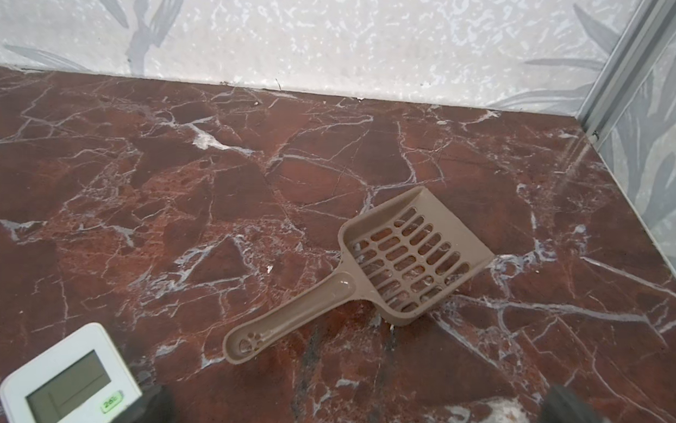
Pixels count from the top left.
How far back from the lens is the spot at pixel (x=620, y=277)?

0.301 metres

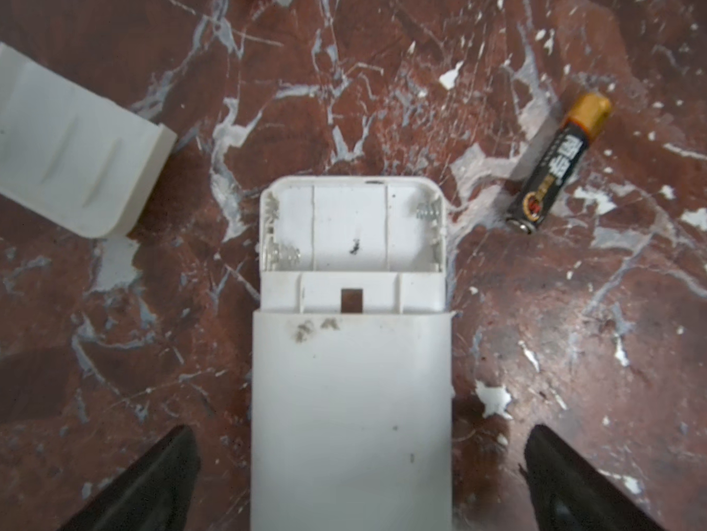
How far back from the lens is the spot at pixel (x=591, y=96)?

0.100 metres

